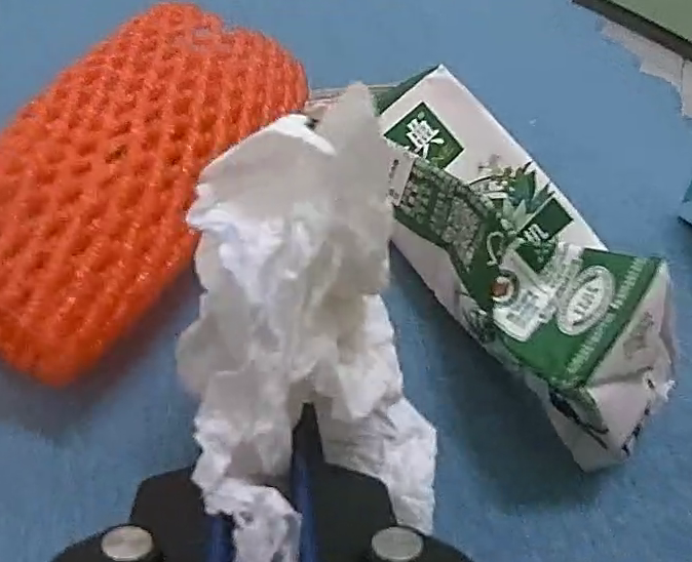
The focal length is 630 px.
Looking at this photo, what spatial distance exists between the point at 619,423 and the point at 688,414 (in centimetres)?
6.0

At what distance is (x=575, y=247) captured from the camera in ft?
0.43

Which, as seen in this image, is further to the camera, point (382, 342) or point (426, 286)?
point (426, 286)

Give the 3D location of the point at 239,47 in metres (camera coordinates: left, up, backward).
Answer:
(0.029, 0.067, -0.171)

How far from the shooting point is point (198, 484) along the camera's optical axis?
8.9 cm

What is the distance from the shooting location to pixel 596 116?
24.9cm

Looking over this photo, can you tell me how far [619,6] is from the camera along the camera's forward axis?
1711 millimetres

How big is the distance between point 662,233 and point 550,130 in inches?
2.39

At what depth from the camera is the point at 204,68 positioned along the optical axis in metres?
0.16

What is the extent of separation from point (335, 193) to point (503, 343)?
55 mm

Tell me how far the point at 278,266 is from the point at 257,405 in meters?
0.02

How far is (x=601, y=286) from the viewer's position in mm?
122

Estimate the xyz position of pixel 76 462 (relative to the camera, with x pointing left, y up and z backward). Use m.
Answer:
(0.057, -0.039, -0.122)

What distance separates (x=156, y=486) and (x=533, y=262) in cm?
8.8

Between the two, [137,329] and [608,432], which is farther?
[137,329]

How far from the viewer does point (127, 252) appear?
0.421 ft

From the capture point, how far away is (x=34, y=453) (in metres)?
0.12

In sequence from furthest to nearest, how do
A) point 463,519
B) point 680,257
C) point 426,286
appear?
point 680,257
point 426,286
point 463,519

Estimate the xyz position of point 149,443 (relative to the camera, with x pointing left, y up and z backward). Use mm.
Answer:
(42, -35, -129)

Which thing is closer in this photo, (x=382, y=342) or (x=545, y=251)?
(x=382, y=342)

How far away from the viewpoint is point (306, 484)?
0.09m

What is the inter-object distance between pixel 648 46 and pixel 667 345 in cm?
190.8

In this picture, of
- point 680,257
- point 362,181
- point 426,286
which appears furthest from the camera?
point 680,257
